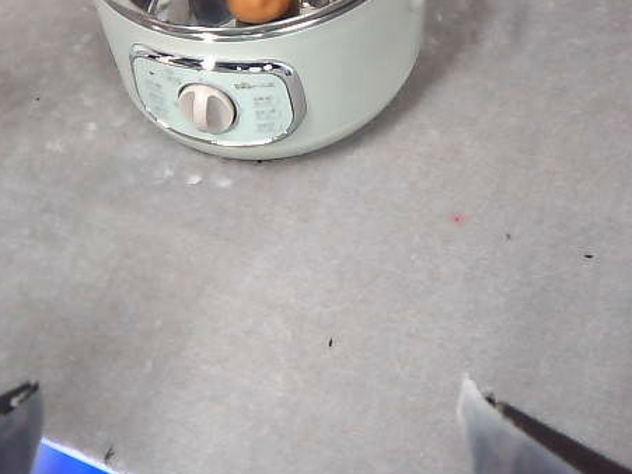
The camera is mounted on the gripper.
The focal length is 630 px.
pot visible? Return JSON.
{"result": true}
